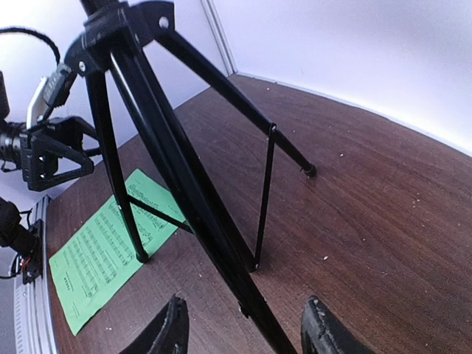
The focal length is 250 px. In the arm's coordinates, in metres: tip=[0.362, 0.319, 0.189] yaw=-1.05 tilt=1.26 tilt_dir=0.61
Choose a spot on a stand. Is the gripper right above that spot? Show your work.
Stand: at (119, 29)
Going straight down, the gripper lands at: (268, 333)
Gap right in the picture ≈ -0.022 m
Gap up in the picture ≈ 0.069 m
Picture right, in the arm's axes = (cos(yaw), sin(yaw)) = (cos(-1.05), sin(-1.05)) = (0.498, -0.867)
Picture up, in the arm's axes = (-sin(yaw), cos(yaw)) = (0.867, 0.498)
Move = gap right * picture right + gap up * picture up = -0.022 * (0.498, -0.867) + 0.069 * (0.867, 0.498) = (0.049, 0.053) m
Goal = tip + move = (0.362, 0.319) + (0.049, 0.053) = (0.411, 0.372) m
Distance to move = sqrt(0.049^2 + 0.053^2) = 0.072 m
Lined up (within 0.02 m)? 0.072 >= 0.02, so no
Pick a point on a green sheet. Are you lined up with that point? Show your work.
Green sheet: at (94, 265)
Going straight down, the gripper lands at: (268, 333)
Gap right in the picture ≈ -0.318 m
Gap up in the picture ≈ 0.136 m
Picture right, in the arm's axes = (cos(yaw), sin(yaw)) = (cos(-1.05), sin(-1.05)) = (0.498, -0.867)
Picture up, in the arm's axes = (-sin(yaw), cos(yaw)) = (0.867, 0.498)
Move = gap right * picture right + gap up * picture up = -0.318 * (0.498, -0.867) + 0.136 * (0.867, 0.498) = (-0.040, 0.343) m
Goal = tip + move = (0.362, 0.319) + (-0.040, 0.343) = (0.322, 0.662) m
Distance to move = sqrt((-0.040)^2 + 0.343^2) = 0.345 m
Lined up (within 0.02 m)? 0.345 >= 0.02, so no
